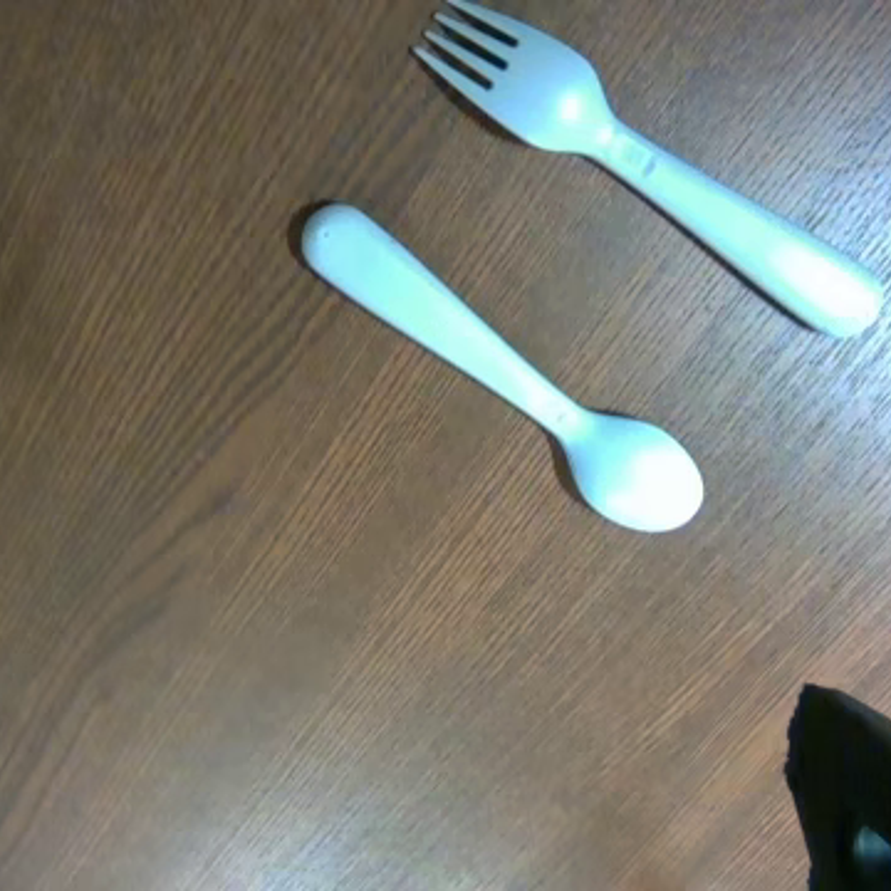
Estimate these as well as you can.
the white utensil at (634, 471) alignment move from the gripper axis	9 centimetres to the right / 5 centimetres down
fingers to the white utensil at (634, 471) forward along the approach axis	16 centimetres
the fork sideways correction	5 centimetres to the right
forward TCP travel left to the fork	17 centimetres
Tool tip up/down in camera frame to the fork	up
